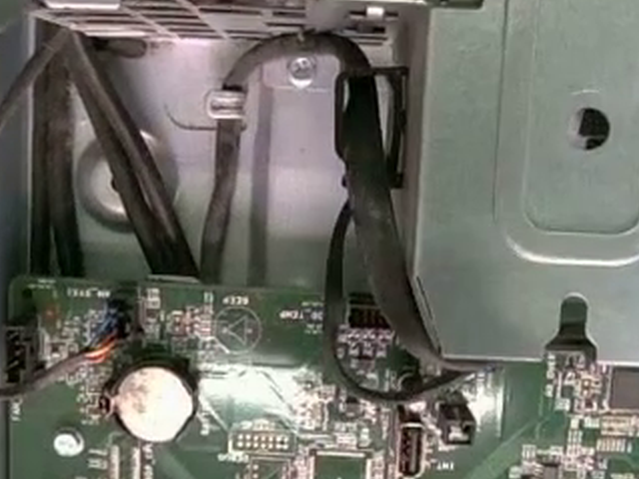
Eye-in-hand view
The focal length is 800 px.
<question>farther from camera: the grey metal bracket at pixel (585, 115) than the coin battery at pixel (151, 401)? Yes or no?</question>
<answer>no</answer>
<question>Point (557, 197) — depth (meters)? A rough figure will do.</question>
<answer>approx. 0.12 metres</answer>
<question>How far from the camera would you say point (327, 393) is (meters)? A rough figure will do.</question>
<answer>approx. 0.21 metres</answer>
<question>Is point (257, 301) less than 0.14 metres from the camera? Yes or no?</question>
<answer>no</answer>
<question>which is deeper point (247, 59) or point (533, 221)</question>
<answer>point (247, 59)</answer>
